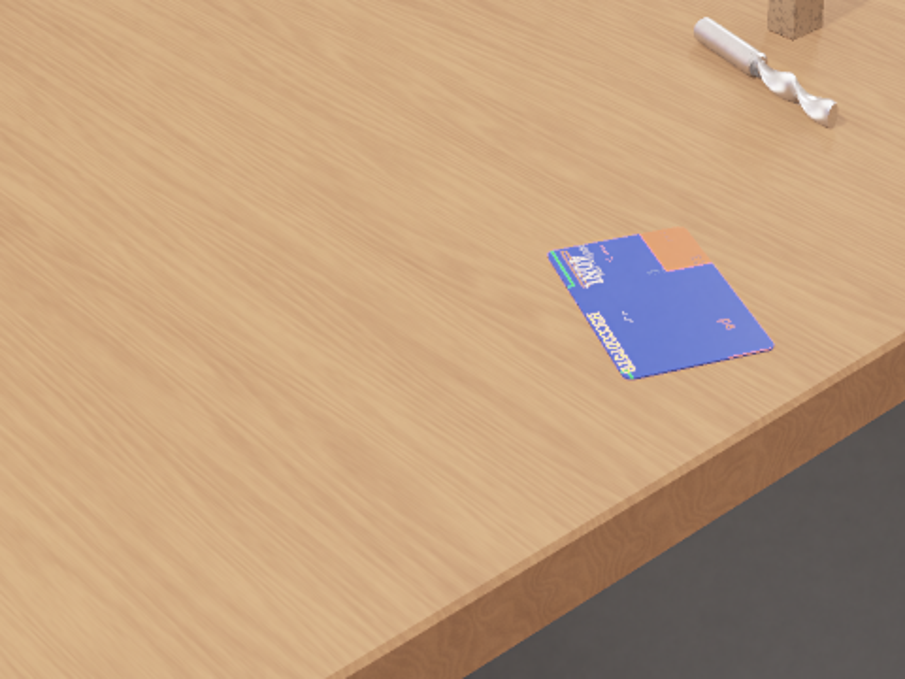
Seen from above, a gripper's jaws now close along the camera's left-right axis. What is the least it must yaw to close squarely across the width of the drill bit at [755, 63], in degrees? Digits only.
24
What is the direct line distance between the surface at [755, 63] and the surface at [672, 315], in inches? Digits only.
7.3
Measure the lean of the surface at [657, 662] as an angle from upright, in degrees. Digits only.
90
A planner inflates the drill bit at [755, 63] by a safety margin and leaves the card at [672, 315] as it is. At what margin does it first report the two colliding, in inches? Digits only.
3.9
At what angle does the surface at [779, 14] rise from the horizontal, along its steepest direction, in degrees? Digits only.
90
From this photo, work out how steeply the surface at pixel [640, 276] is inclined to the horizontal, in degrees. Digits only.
0
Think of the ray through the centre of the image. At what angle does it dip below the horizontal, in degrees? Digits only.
34
